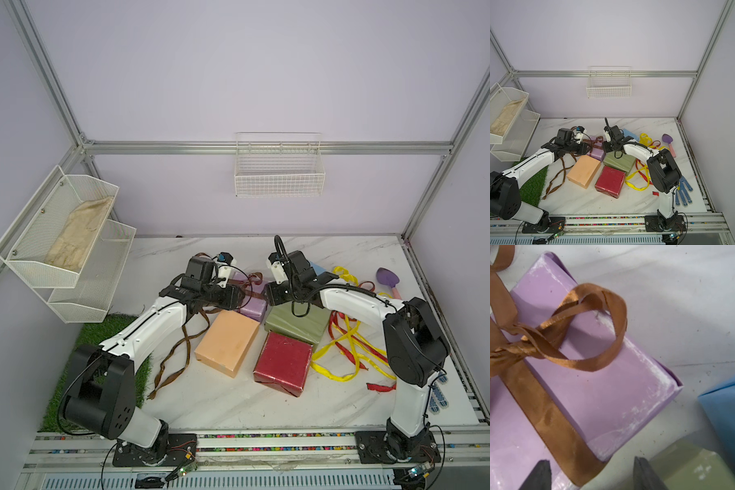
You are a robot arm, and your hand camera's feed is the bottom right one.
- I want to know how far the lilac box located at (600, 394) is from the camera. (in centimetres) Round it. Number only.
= 12
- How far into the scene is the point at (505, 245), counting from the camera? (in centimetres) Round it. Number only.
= 23
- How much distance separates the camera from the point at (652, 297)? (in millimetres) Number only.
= 202
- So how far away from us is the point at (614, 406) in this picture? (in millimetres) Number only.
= 113
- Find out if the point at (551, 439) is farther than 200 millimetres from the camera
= No
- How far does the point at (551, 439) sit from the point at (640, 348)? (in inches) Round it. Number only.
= 3
